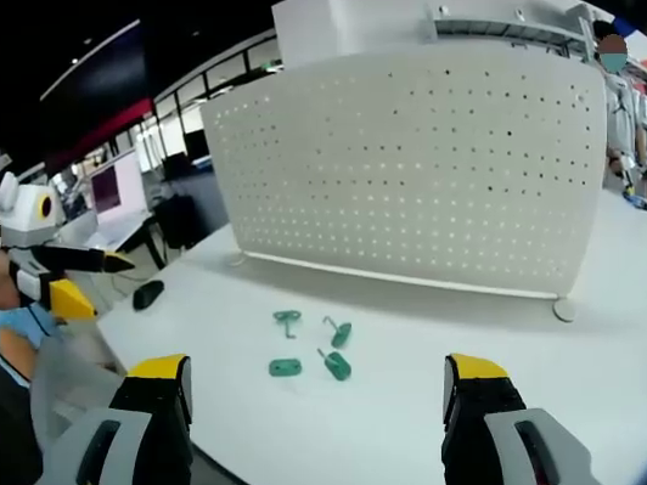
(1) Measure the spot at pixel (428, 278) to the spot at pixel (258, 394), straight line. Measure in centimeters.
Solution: 32.1cm
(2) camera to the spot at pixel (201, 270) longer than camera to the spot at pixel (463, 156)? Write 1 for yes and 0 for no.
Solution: 1
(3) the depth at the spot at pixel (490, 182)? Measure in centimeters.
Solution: 28.9cm
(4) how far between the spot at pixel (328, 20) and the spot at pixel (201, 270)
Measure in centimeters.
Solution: 277.4cm
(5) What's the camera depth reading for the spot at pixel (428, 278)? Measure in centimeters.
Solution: 41.2cm
